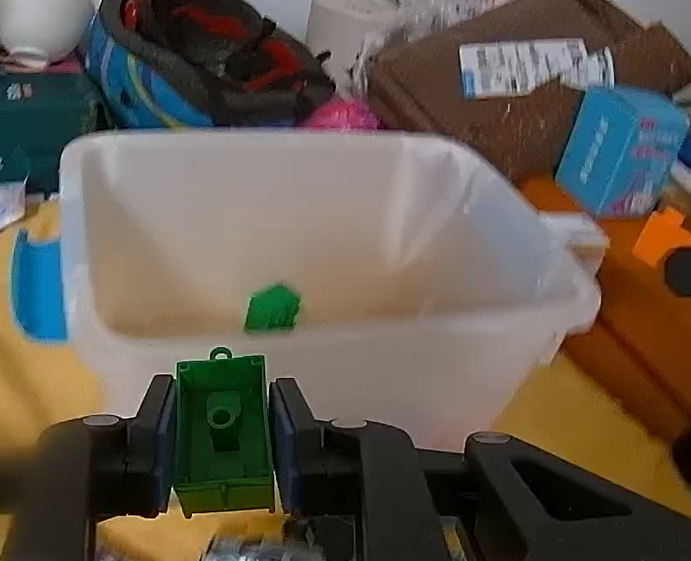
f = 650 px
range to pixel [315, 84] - 66.8 cm.
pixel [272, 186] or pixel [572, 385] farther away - Pixel [572, 385].
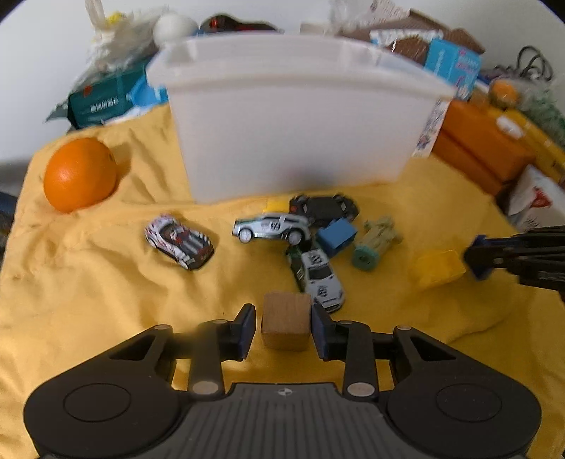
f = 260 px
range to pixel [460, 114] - 29.1 cm.
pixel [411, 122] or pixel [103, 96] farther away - Pixel [103, 96].
